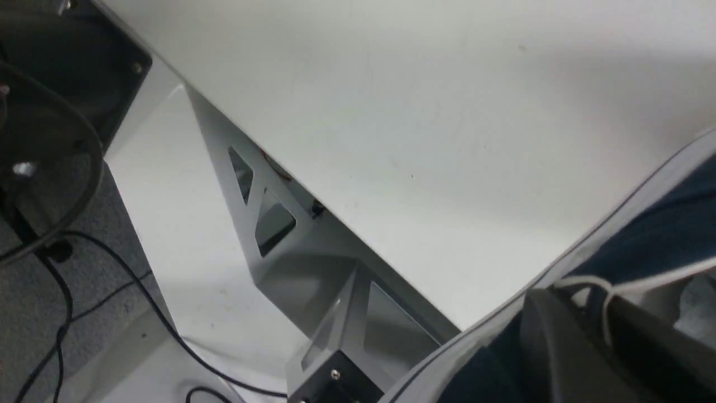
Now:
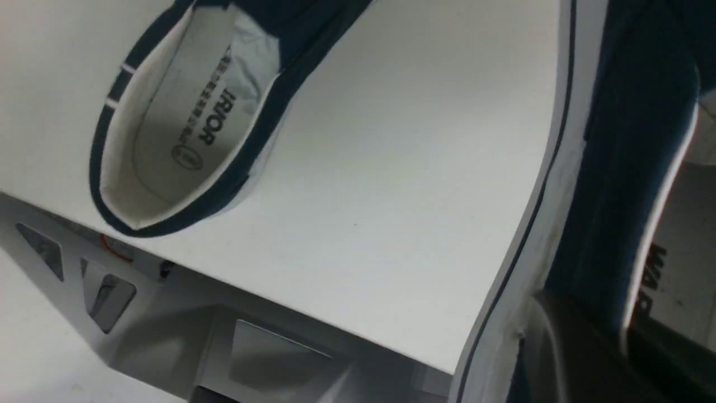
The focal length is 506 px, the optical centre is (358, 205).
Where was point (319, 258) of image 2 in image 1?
[500, 288]
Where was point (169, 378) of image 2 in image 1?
[301, 313]
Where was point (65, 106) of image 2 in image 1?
[312, 64]
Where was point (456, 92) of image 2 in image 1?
out of view
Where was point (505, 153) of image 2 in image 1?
out of view
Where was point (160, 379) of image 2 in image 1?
[293, 311]
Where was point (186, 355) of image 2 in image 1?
[320, 298]
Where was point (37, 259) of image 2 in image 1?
[232, 179]
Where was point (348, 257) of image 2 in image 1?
hidden
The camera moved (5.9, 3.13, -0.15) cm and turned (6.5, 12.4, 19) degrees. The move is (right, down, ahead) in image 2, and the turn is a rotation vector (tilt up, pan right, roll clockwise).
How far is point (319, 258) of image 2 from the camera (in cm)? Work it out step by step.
Match in image 1: (500, 288)
Lens distortion: small
Without the rotation = (500, 288) rotated by (-6.5, -12.4, -19) degrees = (418, 310)
Parallax in x = 418 - 319 = 99 px
Pixels from centre = 418 - 358 = 60 px
Depth = (focal length × move right - pixels from centre × move ahead) / parallax = (506 × 5.9 - 60 × (-0.15)) / 99 = (2985.4 - (-9)) / 99 = 2994.4 / 99 = 30.2 cm
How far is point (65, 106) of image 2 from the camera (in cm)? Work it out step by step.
Match in image 1: (312, 64)
Lens distortion: small
Without the rotation = (312, 64) rotated by (-6.5, -12.4, -19) degrees = (166, 159)
Parallax in x = 166 - 65 = 101 px
Pixels from centre = 166 - 358 = -192 px
Depth = (focal length × move right - pixels from centre × move ahead) / parallax = (506 × 5.9 - (-192) × (-0.15)) / 101 = (2985.4 - 28.8) / 101 = 2956.6 / 101 = 29.3 cm
